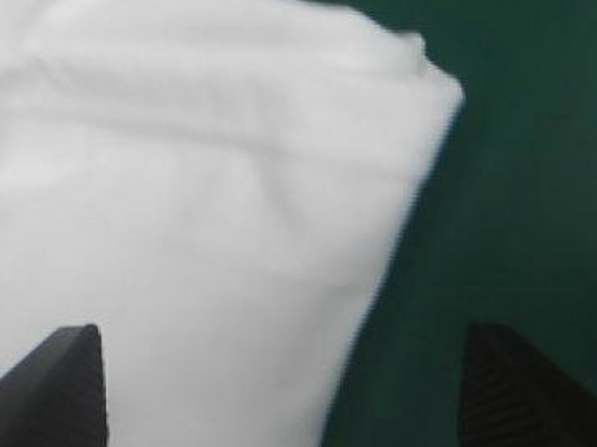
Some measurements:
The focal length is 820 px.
1. i need the depth for pixel <564, 232>
Give it in inches. Roughly is fine. Write numbers in words.
Eight inches
2. From the camera, how far is pixel <425, 275> in inches? Roughly is fine. Write numbers in words.
Eight inches
3. Any idea how far pixel <471, 58> is from pixel <344, 401> in inches? Roughly is fine. Write numbers in words.
Four inches
4. Find out if pixel <370, 341> is farther than 4 inches from the camera
Yep
5. So how far away from us is pixel <461, 57> in this picture in inches? Roughly is fine. Write numbers in words.
Eight inches
6. What's the z-distance of pixel <471, 58> from the camera in inches? Roughly is fine. Write numbers in words.
Eight inches
